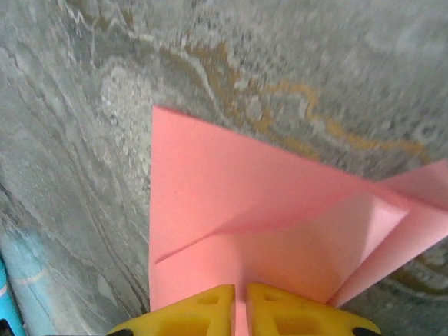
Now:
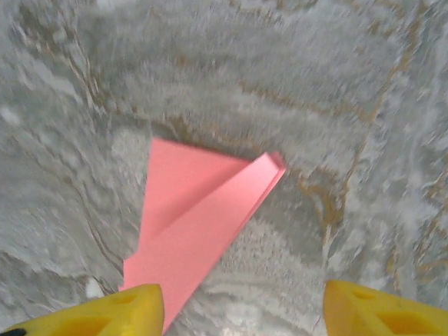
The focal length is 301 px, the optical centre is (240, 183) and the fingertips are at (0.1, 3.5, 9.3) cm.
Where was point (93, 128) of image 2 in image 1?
[72, 54]
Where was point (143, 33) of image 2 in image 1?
out of view
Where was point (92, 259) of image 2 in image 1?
[99, 255]
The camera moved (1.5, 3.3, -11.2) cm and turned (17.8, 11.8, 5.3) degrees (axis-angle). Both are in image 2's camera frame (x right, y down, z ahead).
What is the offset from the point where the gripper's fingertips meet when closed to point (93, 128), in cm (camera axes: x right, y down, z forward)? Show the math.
Same point in image 1: (72, 54)
Lens distortion: small
Corrected for the turn = (72, 54) rotated by (-17.8, -11.8, -5.3) degrees = (-11, 163)
Shift in x = -11 - 93 = -104 px
Pixels from centre = -11 - 240 = -251 px
Depth = (focal length × move right - pixels from centre × move ahead) / shift = (301 × 1.5 - (-251) × (-11.2)) / (-104) = (451.5 - 2811.2) / (-104) = -2359.7 / (-104) = 22.7 cm
Right of the camera = (x - centre x) × depth / focal length = (93 - 240) × 22.7 / 301 = -11.1 cm
Down from the camera = (y - centre y) × depth / focal length = (128 - 183) × 22.7 / 301 = -4.1 cm
From the fingertips = (right, down, depth) - fingertips = (-11.1, -4.1, 22.7) - (0.1, 3.5, 9.3) = (-11.2, -7.6, 13.4) cm
Would the fingertips close on that exact spot? no
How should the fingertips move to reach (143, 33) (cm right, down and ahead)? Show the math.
Same point in image 1: out of view, so can't triangulate
Estimated depth ≈ 19.9 cm
Right of the camera = (x - centre x) × depth / focal length = (143 - 240) × 19.9 / 301 = -6.4 cm
Down from the camera = (y - centre y) × depth / focal length = (33 - 183) × 19.9 / 301 = -9.9 cm
From the fingertips = (right, down, depth) - fingertips = (-6.4, -9.9, 19.9) - (0.1, 3.5, 9.3) = (-6.5, -13.4, 10.6) cm
Would the fingertips close on that exact spot? no
